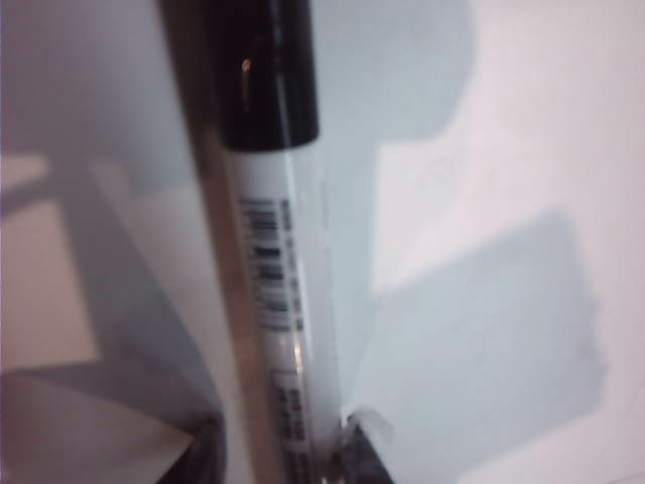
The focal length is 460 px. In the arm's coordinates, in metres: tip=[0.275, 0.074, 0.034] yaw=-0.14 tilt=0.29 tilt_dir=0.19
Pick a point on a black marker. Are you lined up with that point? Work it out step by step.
Black marker: pixel (268, 251)
Where the gripper would land: (285, 419)
Gap right in the picture ≈ -0.002 m
Gap up in the picture ≈ 0.040 m
Picture right, in the arm's axes = (cos(yaw), sin(yaw)) = (cos(-0.14), sin(-0.14)) = (0.990, -0.140)
Picture up, in the arm's axes = (-sin(yaw), cos(yaw)) = (0.140, 0.990)
Move = gap right × picture right + gap up × picture up = -0.002 × (0.990, -0.140) + 0.040 × (0.140, 0.990) = (0.004, 0.040) m
New position = tip + move = (0.275, 0.074) + (0.004, 0.040) = (0.279, 0.114) m
Distance to move = √(0.004² + 0.040²) = 0.040 m
Lined up (within 0.02 m)? 0.040 ≥ 0.02, so no
